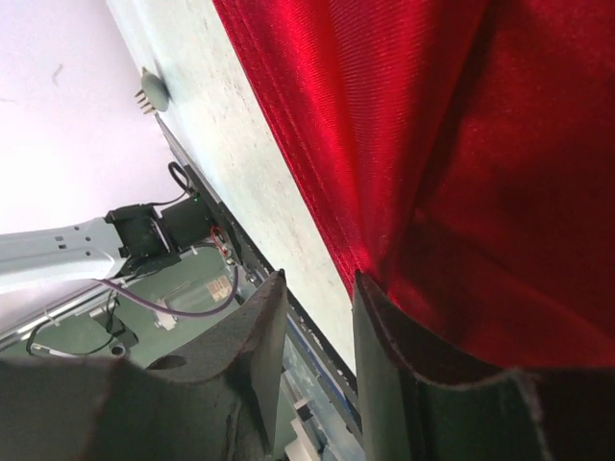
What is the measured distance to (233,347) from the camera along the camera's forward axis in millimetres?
82

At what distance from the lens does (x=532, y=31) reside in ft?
0.195

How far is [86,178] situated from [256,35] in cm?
77.9

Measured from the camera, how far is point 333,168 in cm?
13.6

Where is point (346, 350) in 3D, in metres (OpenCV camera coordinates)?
(0.026, 0.078, 0.271)

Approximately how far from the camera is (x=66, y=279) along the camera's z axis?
1.548ft

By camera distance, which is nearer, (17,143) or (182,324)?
(17,143)

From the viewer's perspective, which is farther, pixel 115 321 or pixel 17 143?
pixel 115 321

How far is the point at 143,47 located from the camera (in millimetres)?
465

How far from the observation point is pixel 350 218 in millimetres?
144

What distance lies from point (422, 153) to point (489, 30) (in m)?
0.032

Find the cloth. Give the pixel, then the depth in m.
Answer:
[585,144], 0.062 m

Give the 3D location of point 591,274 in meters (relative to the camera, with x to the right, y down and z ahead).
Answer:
(0.051, 0.008, 0.072)

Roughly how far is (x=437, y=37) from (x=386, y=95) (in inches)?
0.80

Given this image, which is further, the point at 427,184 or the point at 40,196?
the point at 40,196

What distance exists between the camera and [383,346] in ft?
0.269

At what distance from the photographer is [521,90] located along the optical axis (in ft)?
0.217

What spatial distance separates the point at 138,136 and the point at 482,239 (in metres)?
0.817
